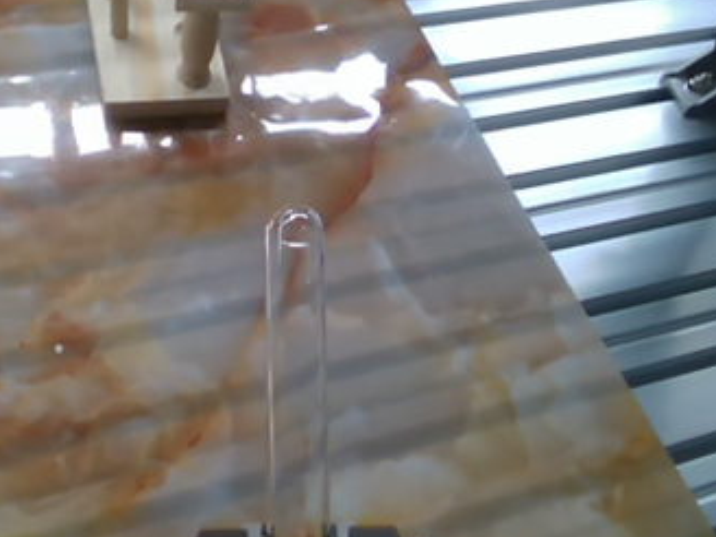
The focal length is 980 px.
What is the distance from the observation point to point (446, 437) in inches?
17.34

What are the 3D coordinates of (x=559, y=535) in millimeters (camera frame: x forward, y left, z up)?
(428, -86, -115)

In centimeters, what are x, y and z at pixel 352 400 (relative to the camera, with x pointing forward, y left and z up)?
(43.9, 0.2, -5.9)

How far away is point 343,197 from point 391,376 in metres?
0.10

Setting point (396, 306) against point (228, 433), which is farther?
point (396, 306)

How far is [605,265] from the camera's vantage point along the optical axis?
514mm

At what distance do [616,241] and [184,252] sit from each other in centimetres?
22.6

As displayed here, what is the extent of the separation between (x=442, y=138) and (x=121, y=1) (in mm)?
181

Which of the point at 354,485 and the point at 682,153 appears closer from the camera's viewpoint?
the point at 354,485

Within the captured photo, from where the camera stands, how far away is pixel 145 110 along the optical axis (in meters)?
0.49

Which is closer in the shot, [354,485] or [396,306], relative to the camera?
[354,485]

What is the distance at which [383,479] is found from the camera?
423 mm

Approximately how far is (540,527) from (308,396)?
114 mm

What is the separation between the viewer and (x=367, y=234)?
489 mm

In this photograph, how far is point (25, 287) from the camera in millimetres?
432

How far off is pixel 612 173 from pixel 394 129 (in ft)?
0.41

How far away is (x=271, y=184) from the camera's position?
492 mm

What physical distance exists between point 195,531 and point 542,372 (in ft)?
0.59

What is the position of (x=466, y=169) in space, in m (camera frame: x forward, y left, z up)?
(0.525, -0.057, 0.053)

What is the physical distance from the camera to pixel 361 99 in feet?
1.75

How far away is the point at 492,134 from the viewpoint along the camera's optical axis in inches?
21.41

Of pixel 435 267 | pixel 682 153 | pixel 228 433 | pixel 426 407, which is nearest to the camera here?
pixel 228 433

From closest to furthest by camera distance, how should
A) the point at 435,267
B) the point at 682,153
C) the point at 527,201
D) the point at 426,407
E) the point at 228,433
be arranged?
the point at 228,433 → the point at 426,407 → the point at 435,267 → the point at 527,201 → the point at 682,153
